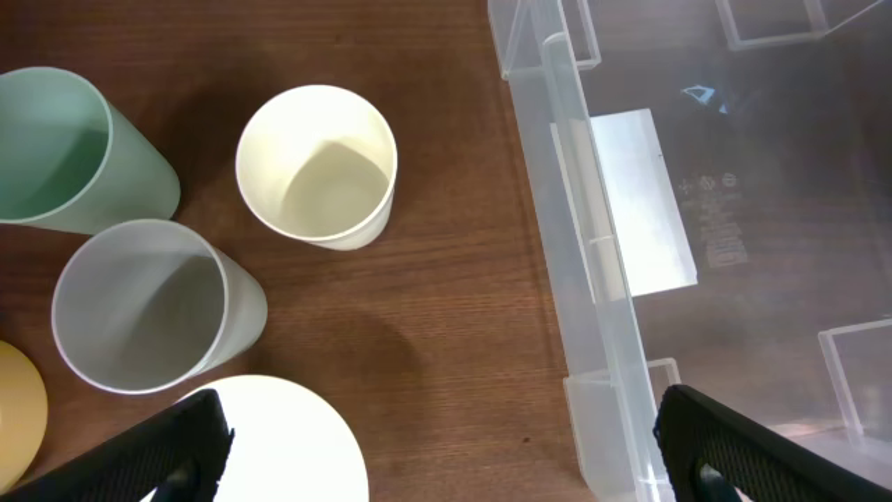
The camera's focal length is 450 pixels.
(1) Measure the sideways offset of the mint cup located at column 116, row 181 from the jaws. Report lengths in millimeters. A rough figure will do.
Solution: 162 mm left
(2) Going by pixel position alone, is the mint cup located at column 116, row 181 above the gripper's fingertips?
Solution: yes
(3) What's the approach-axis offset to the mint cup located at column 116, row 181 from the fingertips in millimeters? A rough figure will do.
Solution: 141 mm
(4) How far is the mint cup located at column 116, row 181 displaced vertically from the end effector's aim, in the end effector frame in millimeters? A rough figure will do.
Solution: 7 mm up
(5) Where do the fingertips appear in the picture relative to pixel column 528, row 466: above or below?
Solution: above
